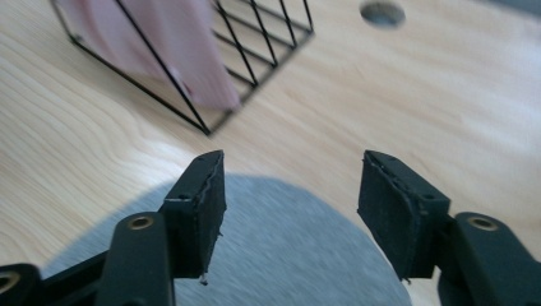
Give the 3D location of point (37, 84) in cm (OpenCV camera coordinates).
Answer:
(-21.4, -6.4, 25.4)

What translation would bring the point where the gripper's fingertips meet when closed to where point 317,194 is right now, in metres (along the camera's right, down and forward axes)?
(0.026, 0.022, 0.093)

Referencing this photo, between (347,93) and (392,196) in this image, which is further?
(347,93)

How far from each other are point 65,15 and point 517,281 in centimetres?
40.5

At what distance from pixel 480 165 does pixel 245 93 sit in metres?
0.202

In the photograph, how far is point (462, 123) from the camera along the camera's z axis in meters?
0.237

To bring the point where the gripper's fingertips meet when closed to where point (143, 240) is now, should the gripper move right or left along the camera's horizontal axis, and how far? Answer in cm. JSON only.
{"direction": "left", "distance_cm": 3.8}

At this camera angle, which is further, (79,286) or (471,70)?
(471,70)

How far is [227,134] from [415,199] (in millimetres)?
177

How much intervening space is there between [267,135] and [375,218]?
0.497 feet

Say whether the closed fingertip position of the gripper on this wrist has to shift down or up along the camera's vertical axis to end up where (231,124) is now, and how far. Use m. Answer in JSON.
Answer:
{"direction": "up", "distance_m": 0.033}

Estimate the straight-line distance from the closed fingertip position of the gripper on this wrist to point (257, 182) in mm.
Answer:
94

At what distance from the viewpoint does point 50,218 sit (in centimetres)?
19.4

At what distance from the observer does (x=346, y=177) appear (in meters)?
0.212

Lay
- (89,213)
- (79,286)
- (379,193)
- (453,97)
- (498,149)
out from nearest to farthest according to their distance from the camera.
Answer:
(79,286), (379,193), (89,213), (498,149), (453,97)

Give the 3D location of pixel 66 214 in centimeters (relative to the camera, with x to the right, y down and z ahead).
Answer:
(-14.4, 4.4, 19.6)

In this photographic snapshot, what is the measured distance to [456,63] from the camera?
0.272 metres

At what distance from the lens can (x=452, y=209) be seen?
0.660ft

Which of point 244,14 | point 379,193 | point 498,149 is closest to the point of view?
point 379,193

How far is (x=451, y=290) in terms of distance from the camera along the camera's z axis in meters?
0.064

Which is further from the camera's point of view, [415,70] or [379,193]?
[415,70]

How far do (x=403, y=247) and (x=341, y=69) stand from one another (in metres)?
0.223

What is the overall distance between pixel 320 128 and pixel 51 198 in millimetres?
213

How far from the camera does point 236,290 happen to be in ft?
0.565

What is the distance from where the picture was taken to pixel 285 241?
7.27 inches

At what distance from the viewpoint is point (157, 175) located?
0.693 ft

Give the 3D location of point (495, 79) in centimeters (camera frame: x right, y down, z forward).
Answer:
(21.6, -7.1, 26.2)
